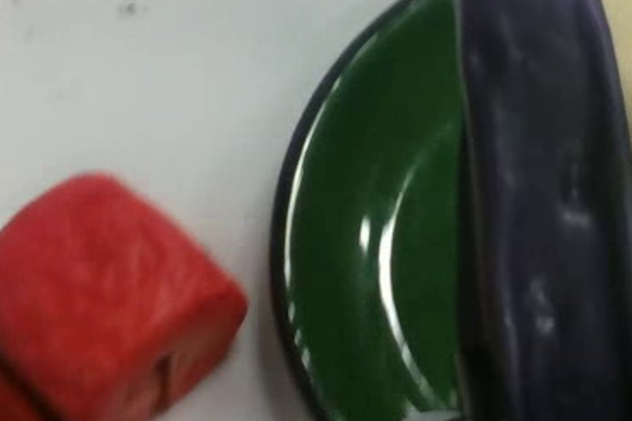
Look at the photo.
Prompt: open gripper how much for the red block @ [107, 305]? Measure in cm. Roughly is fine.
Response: 8 centimetres

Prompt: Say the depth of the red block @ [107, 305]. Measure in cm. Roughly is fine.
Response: 28 centimetres

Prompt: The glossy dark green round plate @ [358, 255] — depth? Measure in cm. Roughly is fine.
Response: 32 centimetres

